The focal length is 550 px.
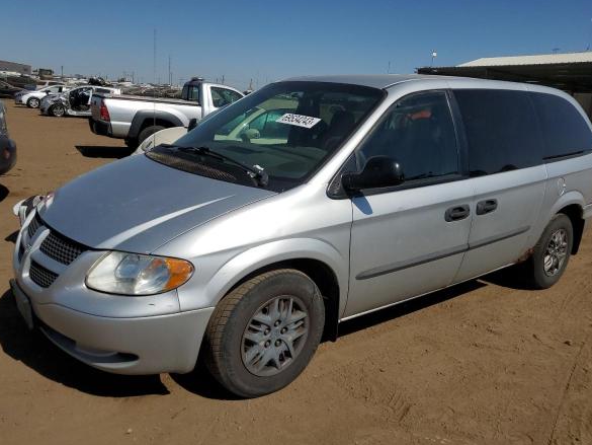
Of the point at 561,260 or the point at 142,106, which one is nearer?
the point at 561,260

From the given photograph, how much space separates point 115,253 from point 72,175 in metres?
7.39

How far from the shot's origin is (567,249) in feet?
16.8

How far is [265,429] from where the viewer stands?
2756 mm

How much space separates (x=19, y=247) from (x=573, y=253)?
4821 mm

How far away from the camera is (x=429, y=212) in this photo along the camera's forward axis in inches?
138

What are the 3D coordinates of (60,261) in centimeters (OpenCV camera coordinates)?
(-117, 19, 274)

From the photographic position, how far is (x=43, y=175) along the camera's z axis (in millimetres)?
9126

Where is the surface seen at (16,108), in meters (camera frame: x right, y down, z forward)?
(-15.04, -6.10, 29.52)

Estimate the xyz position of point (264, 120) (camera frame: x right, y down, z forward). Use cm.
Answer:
(-22, -72, 389)

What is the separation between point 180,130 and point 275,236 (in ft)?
15.1

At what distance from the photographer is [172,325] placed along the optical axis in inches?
102

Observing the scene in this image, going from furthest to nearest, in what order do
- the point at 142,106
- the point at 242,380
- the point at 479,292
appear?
the point at 142,106 → the point at 479,292 → the point at 242,380

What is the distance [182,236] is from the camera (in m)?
2.62

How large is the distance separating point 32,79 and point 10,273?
176 ft

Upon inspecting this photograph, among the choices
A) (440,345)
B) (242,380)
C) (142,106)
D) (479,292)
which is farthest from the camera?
(142,106)

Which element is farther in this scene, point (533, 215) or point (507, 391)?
point (533, 215)

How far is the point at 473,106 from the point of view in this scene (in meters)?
3.99

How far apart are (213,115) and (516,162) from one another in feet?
7.79

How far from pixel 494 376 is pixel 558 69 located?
83.7ft

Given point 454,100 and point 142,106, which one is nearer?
point 454,100

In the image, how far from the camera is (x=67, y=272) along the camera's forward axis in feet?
8.64

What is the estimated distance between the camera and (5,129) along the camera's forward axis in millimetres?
6591
